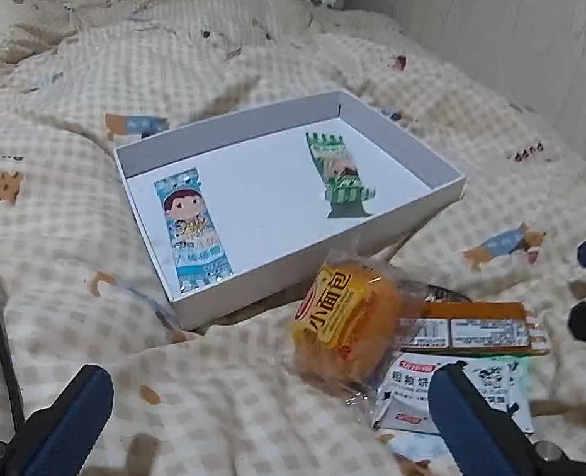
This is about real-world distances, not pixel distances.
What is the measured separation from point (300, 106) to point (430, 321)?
0.936 ft

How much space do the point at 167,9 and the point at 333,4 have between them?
25.63 inches

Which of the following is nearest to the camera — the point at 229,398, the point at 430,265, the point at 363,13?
the point at 229,398

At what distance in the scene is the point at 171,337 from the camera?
0.210 meters

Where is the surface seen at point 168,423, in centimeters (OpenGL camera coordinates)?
(-5.0, -7.6, -13.9)

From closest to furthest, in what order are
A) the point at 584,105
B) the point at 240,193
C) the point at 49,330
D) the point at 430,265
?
the point at 49,330 → the point at 430,265 → the point at 240,193 → the point at 584,105

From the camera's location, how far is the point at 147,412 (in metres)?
0.140

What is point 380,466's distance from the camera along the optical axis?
0.488 feet

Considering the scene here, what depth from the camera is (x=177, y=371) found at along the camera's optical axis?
0.180m

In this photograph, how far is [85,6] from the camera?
0.838m

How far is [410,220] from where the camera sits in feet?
1.001

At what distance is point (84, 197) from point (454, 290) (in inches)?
11.80

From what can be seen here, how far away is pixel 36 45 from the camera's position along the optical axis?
626 mm

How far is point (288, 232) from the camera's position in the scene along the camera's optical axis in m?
0.317

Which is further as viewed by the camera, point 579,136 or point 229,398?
point 579,136

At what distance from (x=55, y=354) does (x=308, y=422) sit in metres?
0.125

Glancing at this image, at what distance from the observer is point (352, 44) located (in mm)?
548

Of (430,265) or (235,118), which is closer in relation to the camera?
(430,265)

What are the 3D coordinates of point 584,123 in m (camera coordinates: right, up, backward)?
(0.585, 0.237, -0.585)

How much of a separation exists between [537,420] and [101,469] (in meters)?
0.229

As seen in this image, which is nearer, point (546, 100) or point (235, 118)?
point (235, 118)

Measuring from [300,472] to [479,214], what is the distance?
0.846ft

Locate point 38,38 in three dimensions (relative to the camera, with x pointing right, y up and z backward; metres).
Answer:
(-0.550, 0.454, -0.633)
